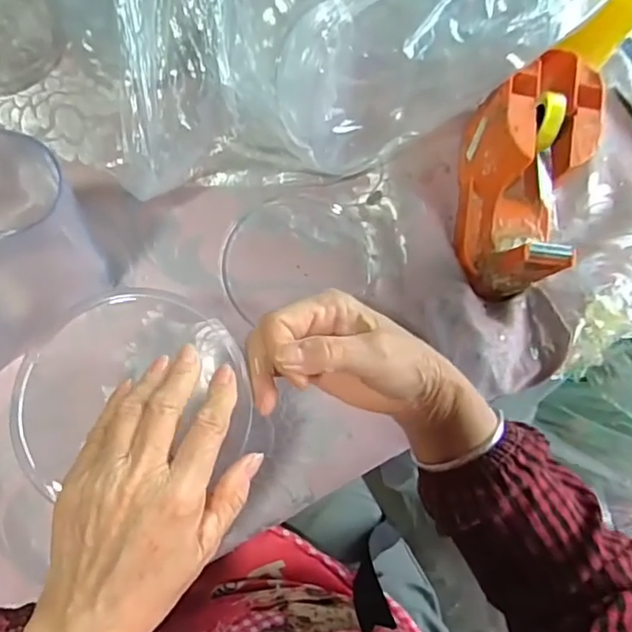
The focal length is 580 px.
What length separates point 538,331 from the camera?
49.1 centimetres

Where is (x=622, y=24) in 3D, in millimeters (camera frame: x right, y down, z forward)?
(241, -232, 518)

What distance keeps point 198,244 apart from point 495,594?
33.5cm

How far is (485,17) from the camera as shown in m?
0.43

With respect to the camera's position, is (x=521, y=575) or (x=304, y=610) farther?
(x=304, y=610)

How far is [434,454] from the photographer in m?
0.36

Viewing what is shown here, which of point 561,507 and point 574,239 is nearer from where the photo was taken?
point 561,507

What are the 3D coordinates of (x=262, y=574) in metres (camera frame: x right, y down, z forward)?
(-0.046, 0.221, 0.481)

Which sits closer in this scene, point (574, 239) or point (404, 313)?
point (404, 313)

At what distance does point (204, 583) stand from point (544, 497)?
11.35 inches

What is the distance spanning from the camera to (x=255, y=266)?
481mm

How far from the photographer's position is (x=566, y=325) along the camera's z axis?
0.49 m

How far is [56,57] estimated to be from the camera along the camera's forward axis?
1.697 feet

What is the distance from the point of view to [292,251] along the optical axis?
1.612 ft

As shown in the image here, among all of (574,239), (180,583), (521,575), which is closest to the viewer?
(180,583)

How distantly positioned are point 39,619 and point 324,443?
0.812 feet

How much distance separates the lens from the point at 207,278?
47.0cm

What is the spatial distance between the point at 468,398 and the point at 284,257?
0.673 feet

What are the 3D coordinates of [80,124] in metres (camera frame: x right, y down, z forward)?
(-0.206, -0.167, 0.498)

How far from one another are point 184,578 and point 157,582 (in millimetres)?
15

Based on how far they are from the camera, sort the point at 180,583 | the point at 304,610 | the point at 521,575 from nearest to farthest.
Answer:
the point at 180,583 → the point at 521,575 → the point at 304,610

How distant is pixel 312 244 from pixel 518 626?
312 mm

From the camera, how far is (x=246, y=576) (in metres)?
0.48
